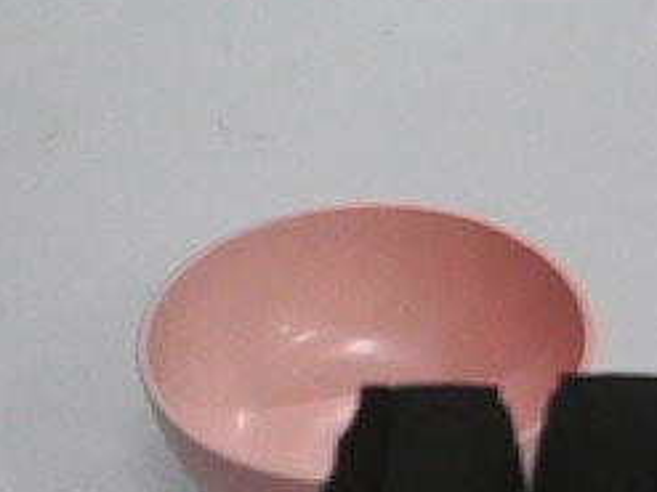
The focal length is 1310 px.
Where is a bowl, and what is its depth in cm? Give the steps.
Pixel: (320, 304)
Edge pixels: (161, 419), (569, 280)
Size in pixels = √((569 - 161)² + (419 - 280)²) = 431 px
Physical size ≈ 13.1 cm
Distance from the camera = focal length × physical size / size in pixels = 1310 × 13.1 / 431 = 39.8 cm
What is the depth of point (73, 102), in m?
0.625
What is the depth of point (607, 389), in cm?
10.7
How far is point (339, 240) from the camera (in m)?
0.441
